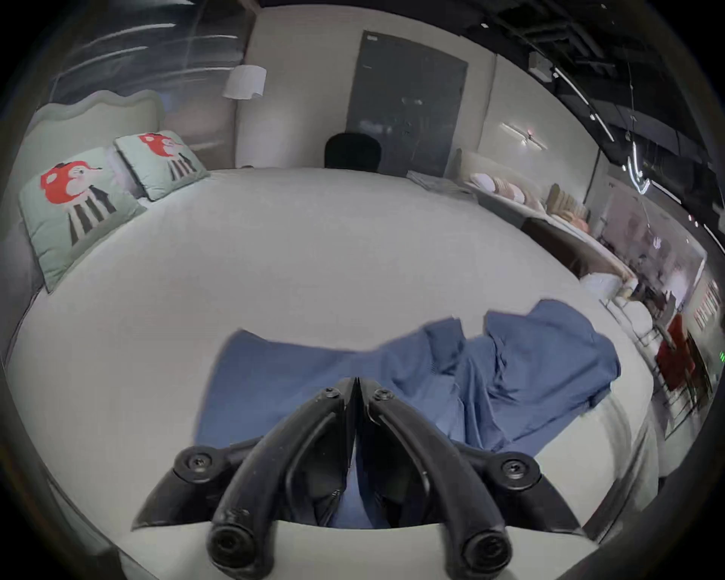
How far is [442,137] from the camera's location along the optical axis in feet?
7.469

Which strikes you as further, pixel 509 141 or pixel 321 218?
pixel 509 141

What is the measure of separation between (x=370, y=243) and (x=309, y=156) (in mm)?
2488

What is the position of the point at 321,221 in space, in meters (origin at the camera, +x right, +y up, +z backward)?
(-0.083, 0.137, -0.411)

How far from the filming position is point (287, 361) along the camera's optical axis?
0.164m

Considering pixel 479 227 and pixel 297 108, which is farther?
pixel 297 108

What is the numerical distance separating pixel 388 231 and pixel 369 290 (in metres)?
0.202

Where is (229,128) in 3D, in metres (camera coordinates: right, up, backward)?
(-1.493, 1.793, -1.630)

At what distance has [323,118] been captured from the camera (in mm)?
1968

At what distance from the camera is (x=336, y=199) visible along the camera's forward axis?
553 millimetres

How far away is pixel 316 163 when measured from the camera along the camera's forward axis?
2.286 m

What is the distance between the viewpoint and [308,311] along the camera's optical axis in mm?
214

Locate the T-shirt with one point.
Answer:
(511, 368)

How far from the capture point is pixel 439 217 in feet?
1.884

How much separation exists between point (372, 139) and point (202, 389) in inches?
79.26

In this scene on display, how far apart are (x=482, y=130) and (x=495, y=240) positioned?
3.003 metres

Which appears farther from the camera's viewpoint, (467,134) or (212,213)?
(467,134)

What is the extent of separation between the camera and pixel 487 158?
7.668ft
